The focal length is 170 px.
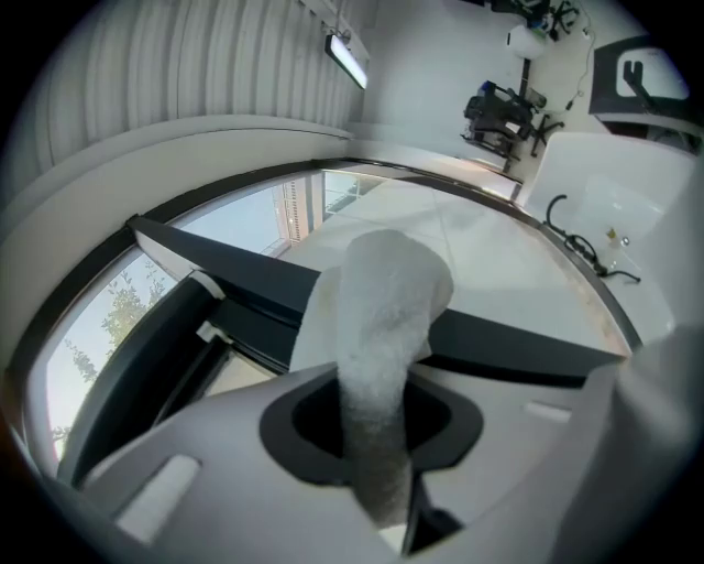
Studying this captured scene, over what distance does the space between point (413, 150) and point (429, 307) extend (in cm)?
233.1

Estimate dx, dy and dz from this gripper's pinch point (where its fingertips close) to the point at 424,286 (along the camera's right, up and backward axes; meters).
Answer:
(0.032, 0.049, 0.016)

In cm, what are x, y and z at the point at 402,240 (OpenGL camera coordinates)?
(2.8, 2.4, -9.9)

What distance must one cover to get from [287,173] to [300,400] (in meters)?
1.542

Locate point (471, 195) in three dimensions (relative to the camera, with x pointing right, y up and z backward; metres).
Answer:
(0.958, 0.697, -1.139)

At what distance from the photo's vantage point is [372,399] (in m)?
0.073

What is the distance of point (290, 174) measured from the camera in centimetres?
120.1

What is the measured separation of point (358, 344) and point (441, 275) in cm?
6.7

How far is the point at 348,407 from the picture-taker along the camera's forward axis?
77mm

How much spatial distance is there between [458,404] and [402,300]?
2.20 inches

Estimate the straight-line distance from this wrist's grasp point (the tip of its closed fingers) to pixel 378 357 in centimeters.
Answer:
3.5

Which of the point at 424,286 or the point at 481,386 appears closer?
the point at 481,386

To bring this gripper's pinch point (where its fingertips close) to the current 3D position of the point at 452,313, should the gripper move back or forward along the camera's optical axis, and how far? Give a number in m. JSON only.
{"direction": "forward", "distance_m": 0.041}

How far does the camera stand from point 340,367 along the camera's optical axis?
3.25 inches

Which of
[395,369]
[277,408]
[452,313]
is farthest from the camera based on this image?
[452,313]

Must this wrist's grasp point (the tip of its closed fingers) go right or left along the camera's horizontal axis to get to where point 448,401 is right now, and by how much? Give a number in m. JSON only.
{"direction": "right", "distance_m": 0.029}

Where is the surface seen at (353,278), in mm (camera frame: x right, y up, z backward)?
(-1, 1, -96)

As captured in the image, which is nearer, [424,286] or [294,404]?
[294,404]

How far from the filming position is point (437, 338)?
13.4cm

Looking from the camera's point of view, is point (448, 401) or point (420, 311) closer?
point (448, 401)

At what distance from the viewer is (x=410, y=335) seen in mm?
86

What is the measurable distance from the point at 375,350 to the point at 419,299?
1.50 inches

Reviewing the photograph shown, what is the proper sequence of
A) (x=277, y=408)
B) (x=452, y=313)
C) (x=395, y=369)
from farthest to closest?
(x=452, y=313) > (x=395, y=369) > (x=277, y=408)

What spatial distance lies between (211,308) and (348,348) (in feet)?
0.600

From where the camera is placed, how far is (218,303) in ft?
0.546

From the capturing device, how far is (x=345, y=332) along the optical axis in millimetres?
87

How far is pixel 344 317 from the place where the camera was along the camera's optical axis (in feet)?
0.299
